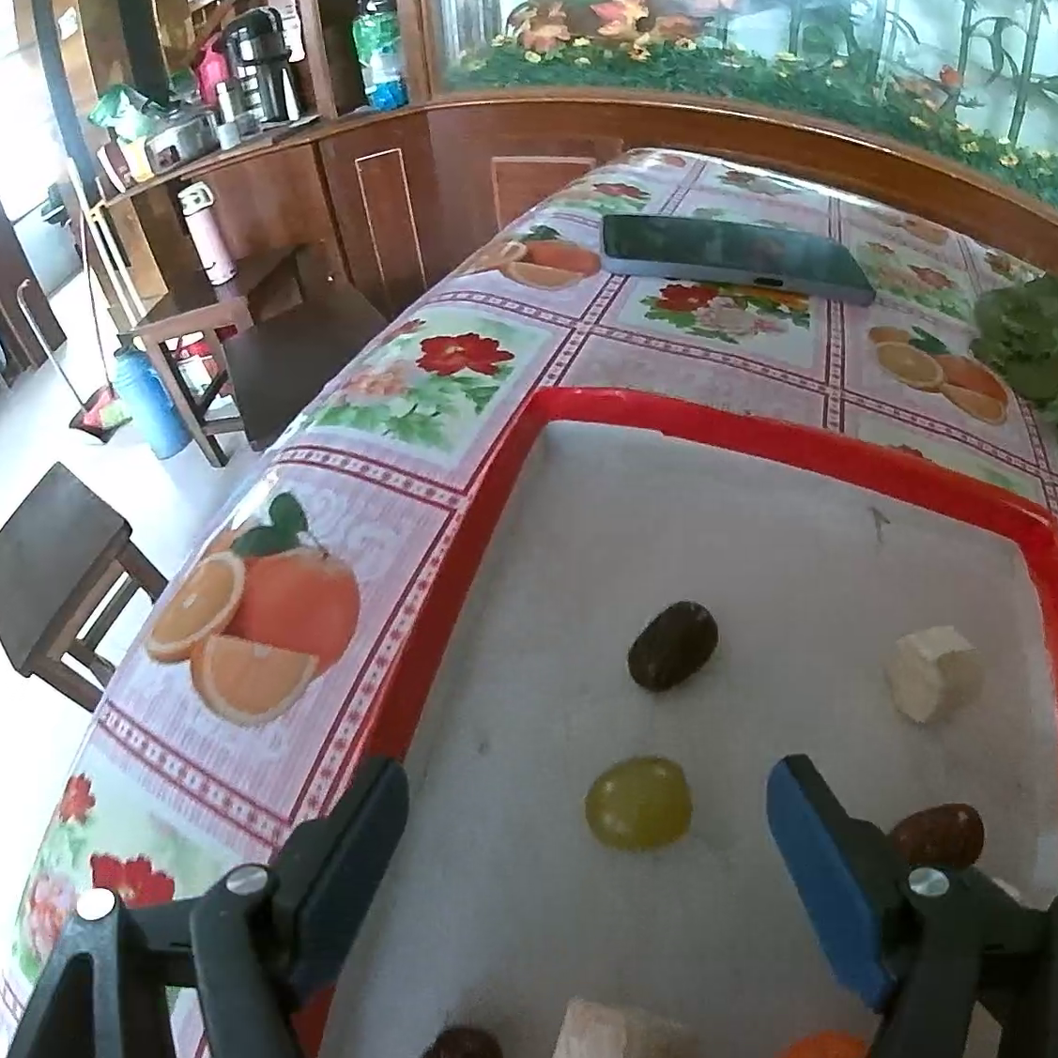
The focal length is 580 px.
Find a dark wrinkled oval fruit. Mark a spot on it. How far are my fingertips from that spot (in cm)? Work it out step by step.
Where the fingertips would meet: at (584, 759), depth ≈ 13.1 cm
Dark wrinkled oval fruit: at (674, 646), depth ≈ 15.1 cm
Forward = object depth − fingertip depth = 15.1 − 13.1 = 2.0 cm
Right of the fingertips ≈ 2.4 cm
Down from the fingertips ≈ -2.5 cm
Total distance = √(forward² + right² + down²) = √(2.0² + 2.4² + (-2.5)²) = 4.0 cm
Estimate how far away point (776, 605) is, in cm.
17.3
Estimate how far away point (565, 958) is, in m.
0.12
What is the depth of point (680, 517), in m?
0.19
